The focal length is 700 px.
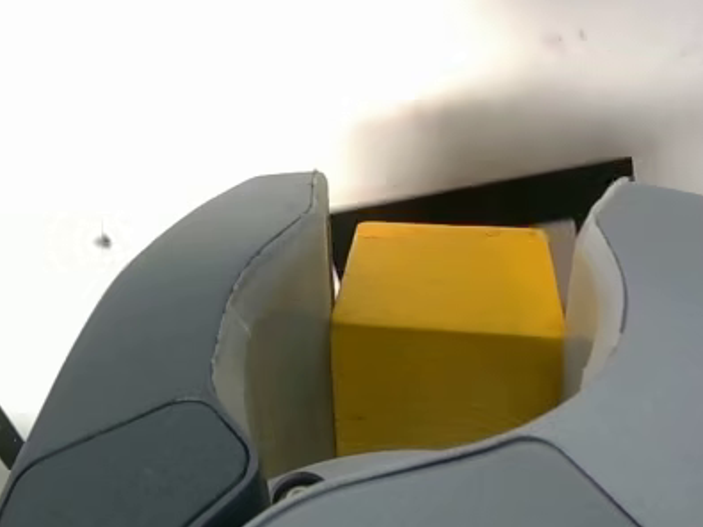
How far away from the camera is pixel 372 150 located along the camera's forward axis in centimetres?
21.5

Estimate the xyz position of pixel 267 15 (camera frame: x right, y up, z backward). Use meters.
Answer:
(-0.024, 0.071, -0.196)

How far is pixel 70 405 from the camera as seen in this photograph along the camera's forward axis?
76mm

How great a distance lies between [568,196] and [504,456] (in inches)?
6.50

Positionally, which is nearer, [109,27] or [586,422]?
[586,422]

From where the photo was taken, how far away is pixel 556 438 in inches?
2.50

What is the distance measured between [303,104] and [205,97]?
3.1 centimetres

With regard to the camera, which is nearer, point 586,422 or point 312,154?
point 586,422

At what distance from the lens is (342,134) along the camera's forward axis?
0.213 m

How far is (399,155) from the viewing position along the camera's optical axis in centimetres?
21.4

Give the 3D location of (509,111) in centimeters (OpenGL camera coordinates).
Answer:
(4.6, 4.4, -20.2)

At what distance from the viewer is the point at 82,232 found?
247 mm

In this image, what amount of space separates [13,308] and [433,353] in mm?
215

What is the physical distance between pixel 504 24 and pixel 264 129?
7.8cm

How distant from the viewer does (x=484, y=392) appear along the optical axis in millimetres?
117

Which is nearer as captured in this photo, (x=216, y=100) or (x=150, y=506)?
(x=150, y=506)

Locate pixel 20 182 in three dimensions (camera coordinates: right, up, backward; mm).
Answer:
(-117, 29, -239)

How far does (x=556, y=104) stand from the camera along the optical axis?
199mm

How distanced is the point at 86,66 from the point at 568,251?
16.3cm

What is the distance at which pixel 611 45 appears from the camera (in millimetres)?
189

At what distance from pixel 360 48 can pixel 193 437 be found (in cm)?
15.1
